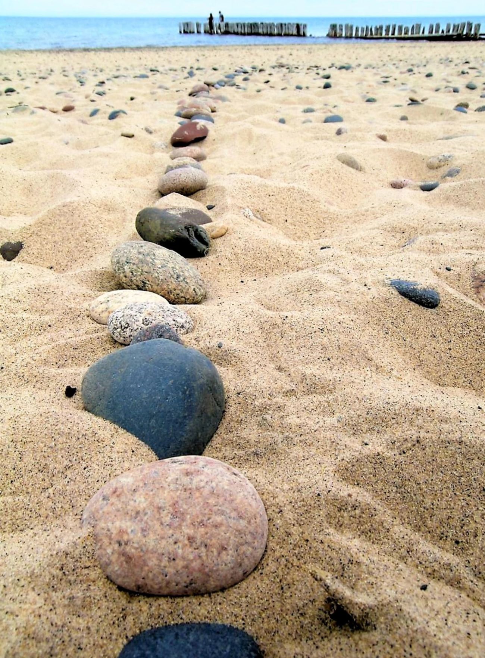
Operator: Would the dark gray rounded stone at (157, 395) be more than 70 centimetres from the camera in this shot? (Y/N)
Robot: N
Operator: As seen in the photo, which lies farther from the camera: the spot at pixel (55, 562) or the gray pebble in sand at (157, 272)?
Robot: The gray pebble in sand at (157, 272), I'd say.
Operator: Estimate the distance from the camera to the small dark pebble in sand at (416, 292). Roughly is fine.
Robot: Its depth is about 63 centimetres.
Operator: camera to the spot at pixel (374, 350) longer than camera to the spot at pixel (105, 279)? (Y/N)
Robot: N
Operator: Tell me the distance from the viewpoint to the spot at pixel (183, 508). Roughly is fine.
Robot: It's roughly 39 centimetres from the lens.
